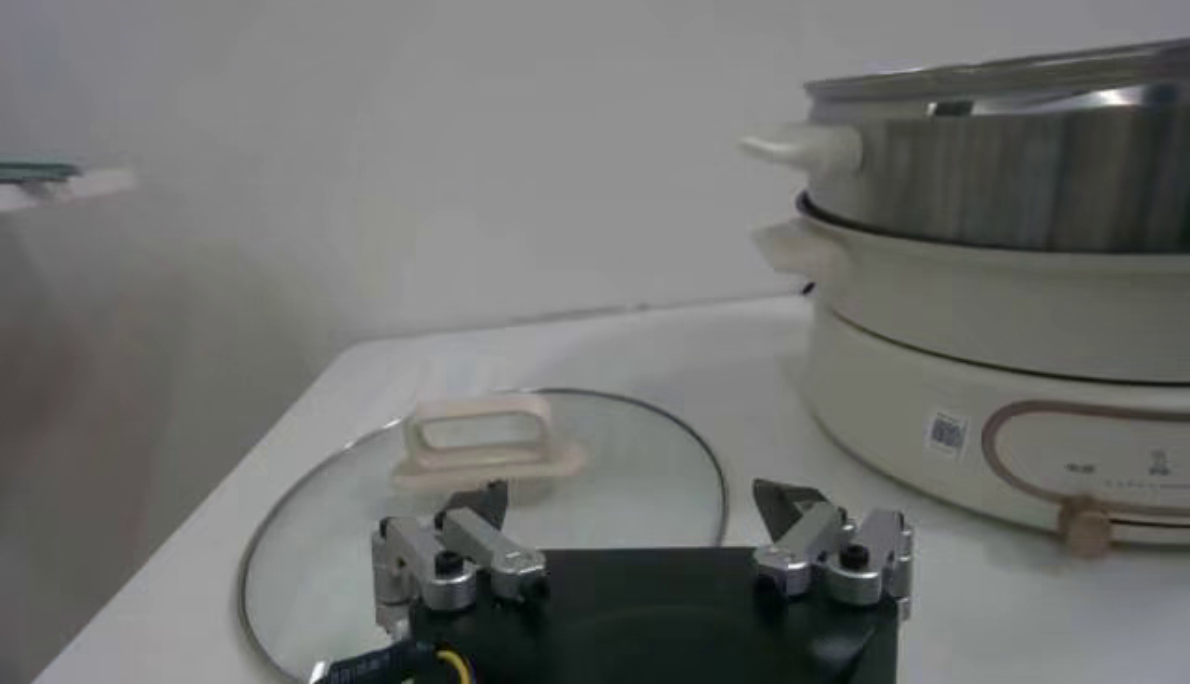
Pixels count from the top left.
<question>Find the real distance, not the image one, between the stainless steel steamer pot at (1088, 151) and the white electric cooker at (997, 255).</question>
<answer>About 48 mm.</answer>
